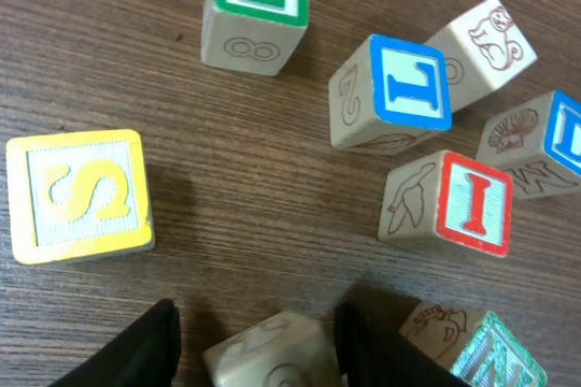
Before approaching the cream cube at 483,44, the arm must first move 82 millimetres to the right and 66 millimetres up.
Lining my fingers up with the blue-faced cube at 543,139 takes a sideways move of 104 millimetres to the right.
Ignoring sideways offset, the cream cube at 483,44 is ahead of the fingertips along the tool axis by 68 millimetres.
